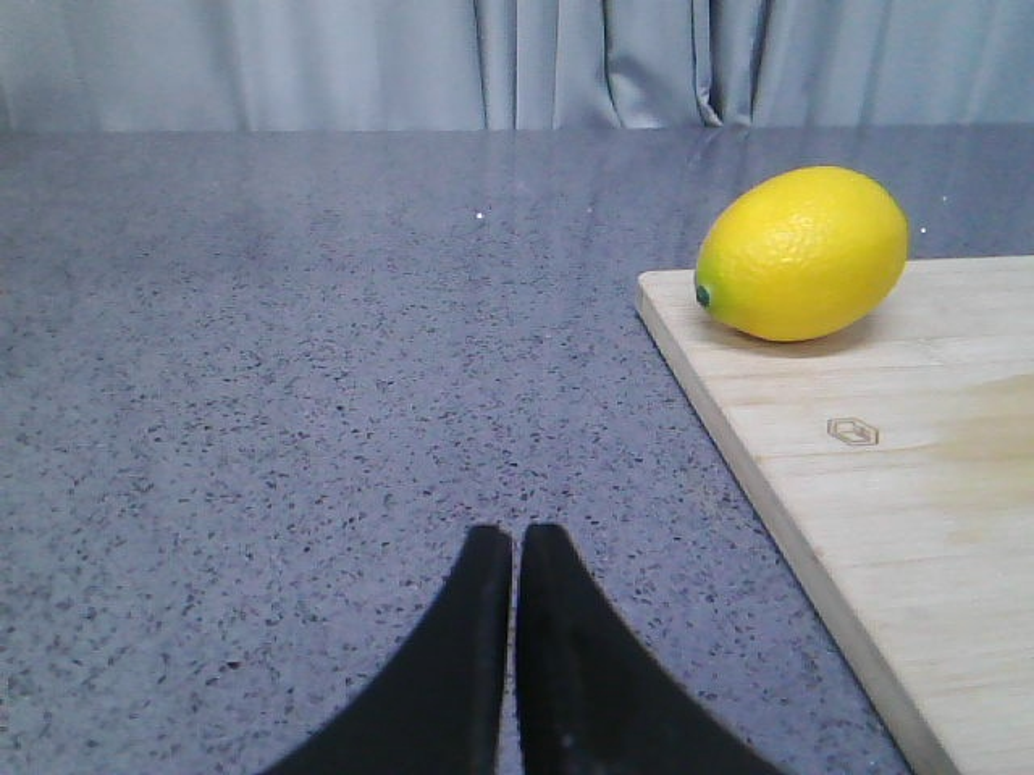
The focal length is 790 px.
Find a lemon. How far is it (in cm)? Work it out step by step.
Pixel: (803, 252)
Opposite edges: (700, 254), (908, 254)
Size in pixels = 908 − 700 = 208 px
Actual size ≈ 7.8 cm
Distance from the camera = focal length × actual size / size in pixels = 790 × 7.8 / 208 = 29.6 cm
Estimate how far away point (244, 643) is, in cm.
21.6
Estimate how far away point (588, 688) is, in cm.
7.4
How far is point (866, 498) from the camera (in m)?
0.245
